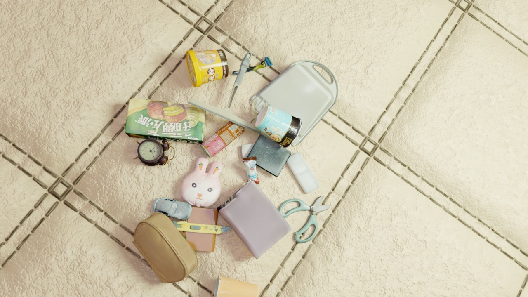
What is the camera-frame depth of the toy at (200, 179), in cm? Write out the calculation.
Edge pixels: (202, 157), (202, 207)
True size parallel to the image plane ≈ 15.6 cm
Apparent size = 207 − 157 = 50 px
Focal length ≈ 380 px
Depth = focal length × true size ÷ apparent size = 380 × 15.6 ÷ 50 = 118.6 cm
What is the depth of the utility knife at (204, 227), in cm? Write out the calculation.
Edge pixels: (174, 225), (230, 230)
True size parallel to the image plane ≈ 16.8 cm
Apparent size = √((230 − 174)² + (230 − 225)²) = 56 px
Depth = focal length × true size ÷ apparent size = 380 × 16.8 ÷ 56 = 114.0 cm
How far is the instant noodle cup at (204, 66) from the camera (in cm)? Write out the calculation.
Edge pixels: (187, 68), (228, 68)
True size parallel to the image plane ≈ 13.3 cm
Apparent size = 228 − 187 = 41 px
Depth = focal length × true size ÷ apparent size = 380 × 13.3 ÷ 41 = 123.3 cm
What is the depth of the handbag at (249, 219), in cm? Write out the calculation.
Edge pixels: (233, 193), (274, 244)
True size parallel to the image plane ≈ 19.9 cm
Apparent size = √((274 − 233)² + (244 − 193)²) = 65 px
Depth = focal length × true size ÷ apparent size = 380 × 19.9 ÷ 65 = 116.3 cm
